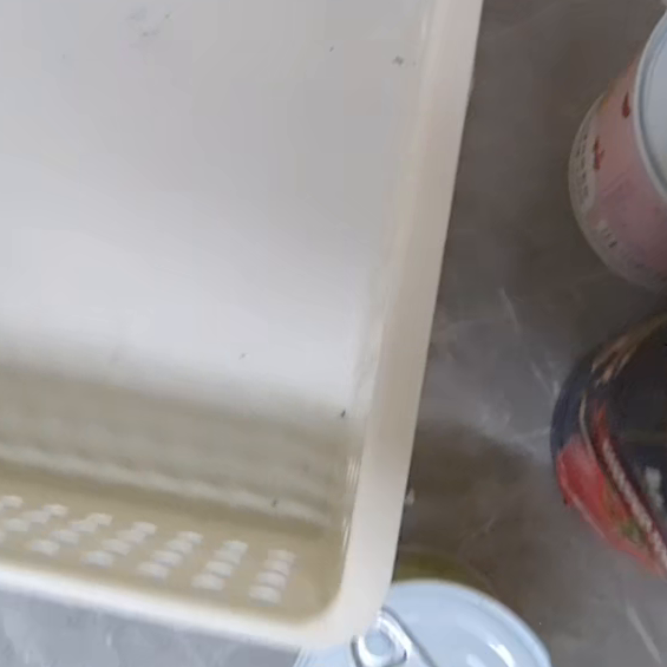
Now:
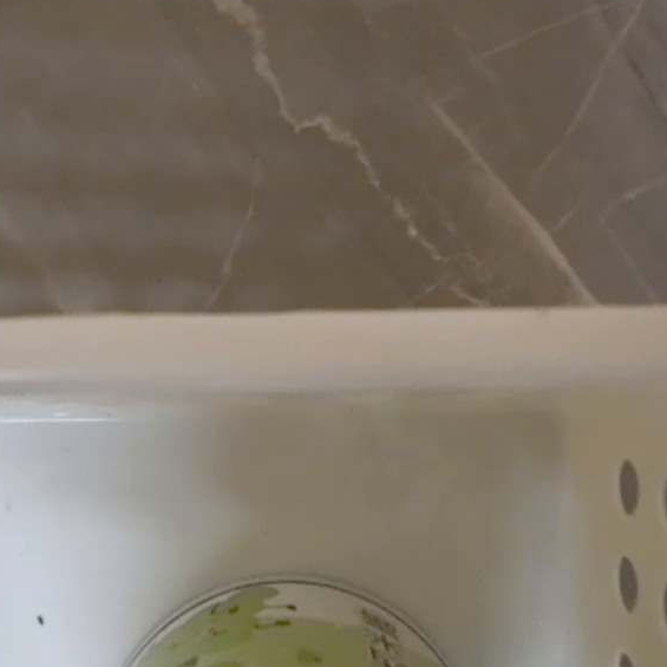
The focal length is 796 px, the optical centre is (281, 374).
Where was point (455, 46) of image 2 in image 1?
out of view
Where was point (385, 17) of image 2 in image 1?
out of view
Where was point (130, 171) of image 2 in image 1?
out of view
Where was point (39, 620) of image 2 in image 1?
out of view
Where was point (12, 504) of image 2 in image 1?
out of view
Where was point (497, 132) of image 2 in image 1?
out of view
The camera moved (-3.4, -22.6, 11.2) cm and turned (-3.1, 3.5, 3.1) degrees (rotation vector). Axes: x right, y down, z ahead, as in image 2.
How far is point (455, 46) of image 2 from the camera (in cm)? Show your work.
In image 1: out of view, so can't triangulate
Depth by eye ≈ 15.5 cm
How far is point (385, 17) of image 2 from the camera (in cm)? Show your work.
In image 1: out of view, so can't triangulate
Depth by eye ≈ 15.5 cm
